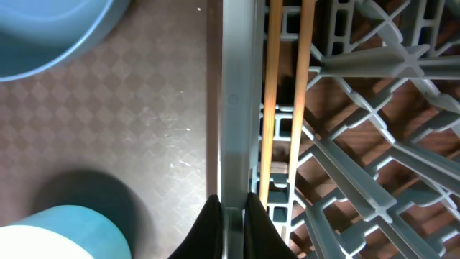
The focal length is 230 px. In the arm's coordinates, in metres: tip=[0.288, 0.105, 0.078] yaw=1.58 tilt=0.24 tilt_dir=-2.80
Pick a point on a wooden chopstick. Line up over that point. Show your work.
Wooden chopstick: at (275, 14)
Where the gripper would land: (227, 214)
Offset right in the image: about 0.022 m
Offset up in the image: about 0.091 m
Image right, in the arm's axes = (cos(yaw), sin(yaw)) = (cos(1.58), sin(1.58)) = (-0.009, 1.000)
Image up, in the arm's axes = (-sin(yaw), cos(yaw)) = (-1.000, -0.009)
Move = offset right * image right + offset up * image up = 0.022 * (-0.009, 1.000) + 0.091 * (-1.000, -0.009) = (-0.091, 0.021) m
Goal = tip + move = (0.288, 0.105) + (-0.091, 0.021) = (0.197, 0.126) m
Length of the move = sqrt((-0.091)^2 + 0.021^2) = 0.093 m
Lined up before the move (within 0.02 m)? 0.093 >= 0.02, so no
